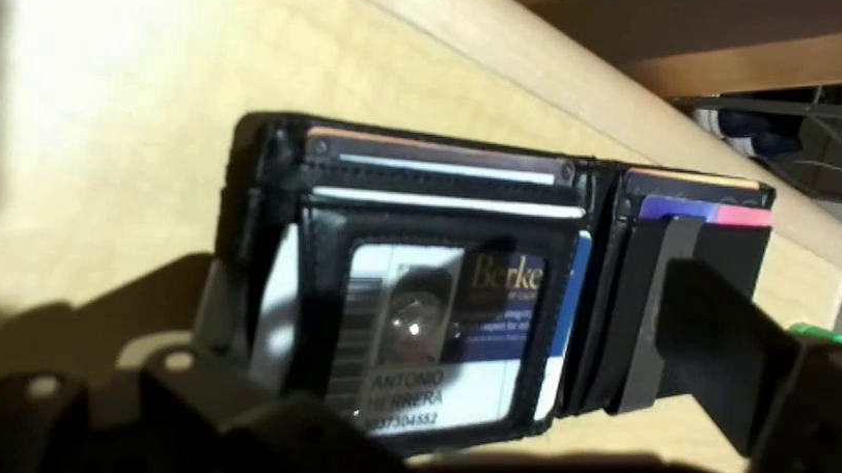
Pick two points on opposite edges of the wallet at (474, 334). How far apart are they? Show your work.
Physical size ≈ 7.5 cm
Edges: (458, 448), (502, 146)
Apparent size = √((502 - 458)² + (448 - 146)²) = 305 px
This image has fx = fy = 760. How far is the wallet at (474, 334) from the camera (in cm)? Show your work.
Depth = focal length × physical size / apparent size = 760 × 7.5 / 305 = 18.7 cm
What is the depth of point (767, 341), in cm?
12.6
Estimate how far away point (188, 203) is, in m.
0.159
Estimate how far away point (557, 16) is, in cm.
32.0
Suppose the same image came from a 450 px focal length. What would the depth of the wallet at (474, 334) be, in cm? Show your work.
Depth = focal length × physical size / apparent size = 450 × 7.5 / 305 = 11.1 cm
